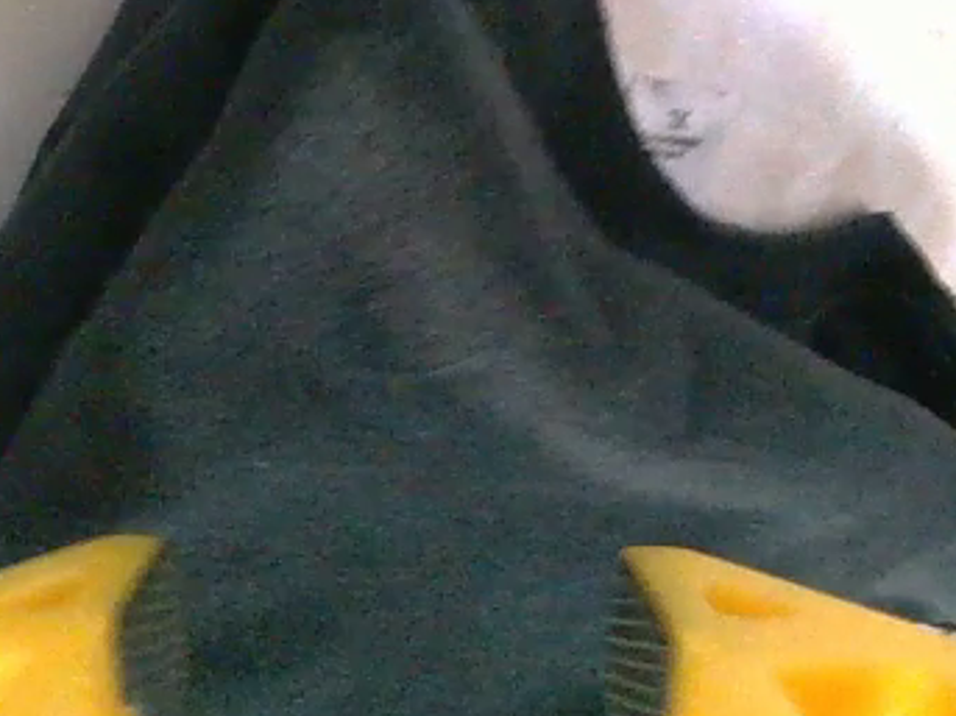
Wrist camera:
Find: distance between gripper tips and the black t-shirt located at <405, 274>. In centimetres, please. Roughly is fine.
4 centimeters
